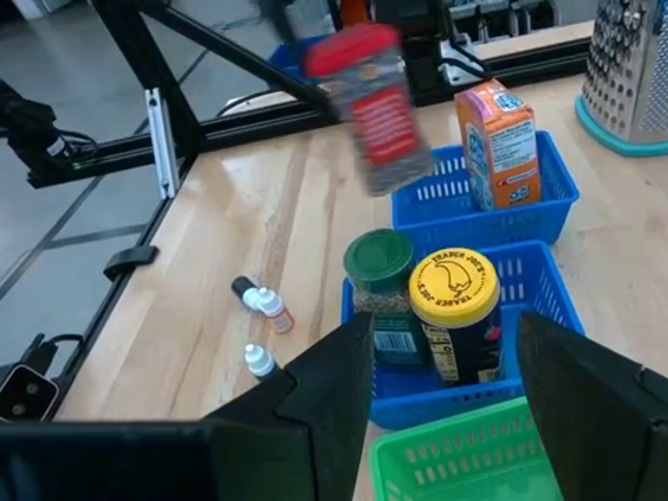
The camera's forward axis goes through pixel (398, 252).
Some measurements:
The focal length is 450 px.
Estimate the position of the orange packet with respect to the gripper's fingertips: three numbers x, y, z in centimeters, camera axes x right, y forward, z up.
(6.5, 22.9, 10.6)
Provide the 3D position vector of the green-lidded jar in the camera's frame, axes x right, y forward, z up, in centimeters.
(-1.3, 27.1, -0.3)
